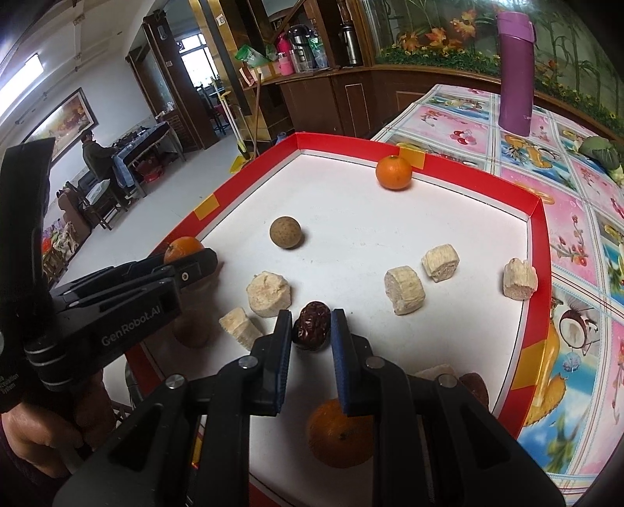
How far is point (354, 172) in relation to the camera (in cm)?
22.1

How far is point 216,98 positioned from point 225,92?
2013 millimetres

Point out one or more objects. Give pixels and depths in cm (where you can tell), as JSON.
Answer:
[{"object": "green vegetable", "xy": [601, 152]}, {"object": "dark red date", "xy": [312, 324], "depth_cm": 11.9}, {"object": "purple bottle", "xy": [516, 68]}, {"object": "brown round fruit", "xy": [286, 232], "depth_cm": 16.3}, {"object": "colourful fruit-print cloth", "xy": [577, 203]}, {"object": "orange", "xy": [339, 433], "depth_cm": 7.1}]

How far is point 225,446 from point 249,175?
0.228 metres

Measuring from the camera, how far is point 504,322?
10.5cm

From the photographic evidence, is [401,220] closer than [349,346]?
No

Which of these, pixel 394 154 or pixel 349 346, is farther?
pixel 394 154

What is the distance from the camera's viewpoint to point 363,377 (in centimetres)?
7.4

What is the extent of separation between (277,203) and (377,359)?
0.170m

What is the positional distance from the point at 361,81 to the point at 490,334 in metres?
1.460

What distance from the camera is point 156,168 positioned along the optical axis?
3133 millimetres

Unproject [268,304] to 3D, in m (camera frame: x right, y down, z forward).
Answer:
(-0.023, 0.026, 0.132)

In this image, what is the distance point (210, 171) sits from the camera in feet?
7.962

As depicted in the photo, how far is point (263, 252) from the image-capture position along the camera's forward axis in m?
0.179

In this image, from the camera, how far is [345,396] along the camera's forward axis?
0.068 meters

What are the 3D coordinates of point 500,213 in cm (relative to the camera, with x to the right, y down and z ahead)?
(16.3, -3.7, 15.4)

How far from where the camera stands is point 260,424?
0.104 m

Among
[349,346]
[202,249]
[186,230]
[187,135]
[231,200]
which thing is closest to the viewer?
[349,346]
